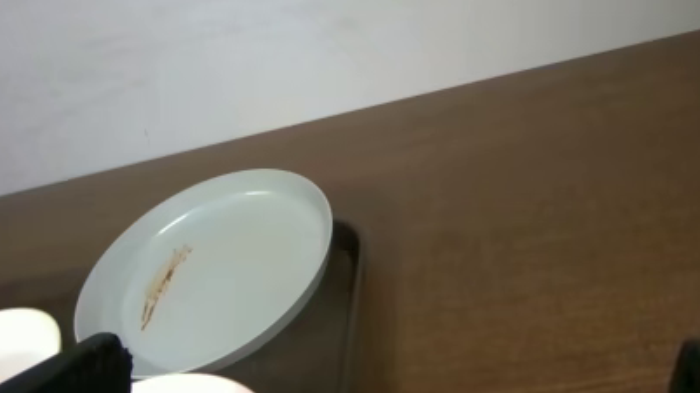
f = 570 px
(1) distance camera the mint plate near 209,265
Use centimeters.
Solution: around 43.0 centimeters
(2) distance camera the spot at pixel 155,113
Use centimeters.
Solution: around 66.3 centimeters
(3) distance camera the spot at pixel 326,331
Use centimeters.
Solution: around 35.4 centimeters
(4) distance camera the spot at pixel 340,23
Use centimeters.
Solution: around 58.2 centimeters
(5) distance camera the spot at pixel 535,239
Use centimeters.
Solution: around 36.4 centimeters
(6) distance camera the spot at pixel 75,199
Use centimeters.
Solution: around 66.1 centimeters
